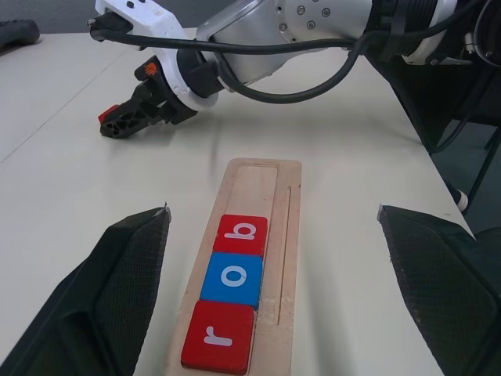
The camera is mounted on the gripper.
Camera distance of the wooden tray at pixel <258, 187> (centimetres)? 23.0 centimetres
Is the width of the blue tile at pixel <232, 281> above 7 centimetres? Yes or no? no
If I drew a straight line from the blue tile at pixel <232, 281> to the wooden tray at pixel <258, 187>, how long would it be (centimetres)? 8.3 centimetres
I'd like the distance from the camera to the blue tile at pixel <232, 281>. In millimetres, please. 166 millimetres
